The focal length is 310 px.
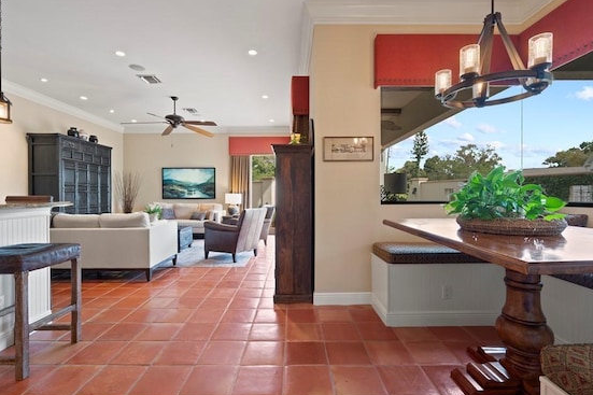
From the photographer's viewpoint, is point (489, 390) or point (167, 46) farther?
point (167, 46)

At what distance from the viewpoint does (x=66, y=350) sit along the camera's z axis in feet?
7.03

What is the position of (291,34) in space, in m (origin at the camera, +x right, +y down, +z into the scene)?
(-0.07, -1.92, 3.64)

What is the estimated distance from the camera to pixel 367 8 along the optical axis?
303cm

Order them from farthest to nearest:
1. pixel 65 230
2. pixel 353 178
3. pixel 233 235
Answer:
1. pixel 233 235
2. pixel 65 230
3. pixel 353 178

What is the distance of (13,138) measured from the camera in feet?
17.4

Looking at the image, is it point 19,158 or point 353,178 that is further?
point 19,158

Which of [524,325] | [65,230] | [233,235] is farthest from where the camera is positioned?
[233,235]

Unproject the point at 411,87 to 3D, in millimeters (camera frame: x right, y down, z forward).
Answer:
(1169, -1120, 3153)

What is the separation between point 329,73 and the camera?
3082 mm

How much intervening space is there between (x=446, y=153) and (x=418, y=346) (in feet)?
6.41

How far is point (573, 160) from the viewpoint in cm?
268

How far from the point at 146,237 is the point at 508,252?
3831 mm

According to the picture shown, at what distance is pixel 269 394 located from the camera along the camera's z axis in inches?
66.6

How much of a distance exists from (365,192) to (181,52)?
10.1ft

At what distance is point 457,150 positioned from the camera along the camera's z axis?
10.6 feet

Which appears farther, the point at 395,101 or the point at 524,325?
the point at 395,101

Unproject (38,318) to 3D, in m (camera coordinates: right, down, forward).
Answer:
(-2.09, 0.97, 2.45)

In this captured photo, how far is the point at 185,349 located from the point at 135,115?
22.2ft

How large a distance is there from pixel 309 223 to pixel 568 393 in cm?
229

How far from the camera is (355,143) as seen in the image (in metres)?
3.09

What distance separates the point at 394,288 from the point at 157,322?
205cm

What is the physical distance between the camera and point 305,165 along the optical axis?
3.15 metres
